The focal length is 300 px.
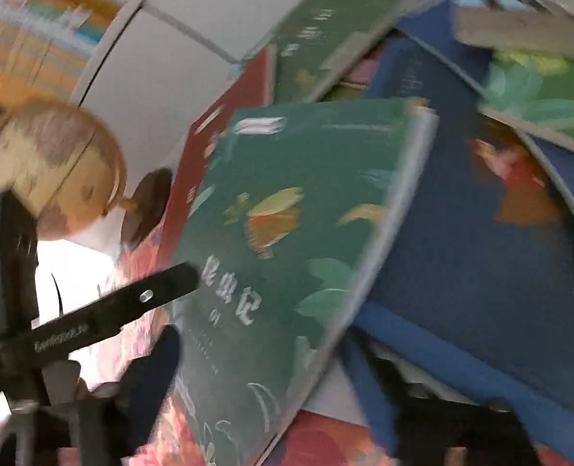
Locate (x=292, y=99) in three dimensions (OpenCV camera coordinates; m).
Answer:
(0.007, -0.108, 0.221)

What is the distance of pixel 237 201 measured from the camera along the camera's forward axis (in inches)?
7.64

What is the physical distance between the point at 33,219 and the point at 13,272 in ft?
0.241

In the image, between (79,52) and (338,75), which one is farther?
(79,52)

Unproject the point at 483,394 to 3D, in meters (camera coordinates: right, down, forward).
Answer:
(0.073, 0.056, 0.077)

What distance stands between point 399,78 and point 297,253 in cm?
11.7

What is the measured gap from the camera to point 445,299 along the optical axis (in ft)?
0.332

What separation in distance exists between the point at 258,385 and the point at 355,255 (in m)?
0.081

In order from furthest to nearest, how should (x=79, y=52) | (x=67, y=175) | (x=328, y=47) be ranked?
(x=79, y=52)
(x=67, y=175)
(x=328, y=47)

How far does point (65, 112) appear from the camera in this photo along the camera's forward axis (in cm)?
24.4

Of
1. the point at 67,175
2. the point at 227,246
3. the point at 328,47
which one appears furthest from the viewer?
the point at 67,175

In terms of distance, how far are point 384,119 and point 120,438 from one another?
0.161m

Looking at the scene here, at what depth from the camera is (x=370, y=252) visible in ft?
0.380

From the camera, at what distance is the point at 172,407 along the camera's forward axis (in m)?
0.197

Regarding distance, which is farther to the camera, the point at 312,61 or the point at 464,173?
the point at 312,61

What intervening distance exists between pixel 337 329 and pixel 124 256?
0.422 metres

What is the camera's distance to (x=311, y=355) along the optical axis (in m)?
0.120

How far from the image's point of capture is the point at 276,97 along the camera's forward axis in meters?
0.243

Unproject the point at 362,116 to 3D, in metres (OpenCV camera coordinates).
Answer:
(0.039, -0.059, 0.138)

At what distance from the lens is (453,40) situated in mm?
121

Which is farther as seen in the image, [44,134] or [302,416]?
[44,134]

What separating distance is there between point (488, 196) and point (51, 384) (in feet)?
0.768

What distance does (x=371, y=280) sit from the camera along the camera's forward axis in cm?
11.7
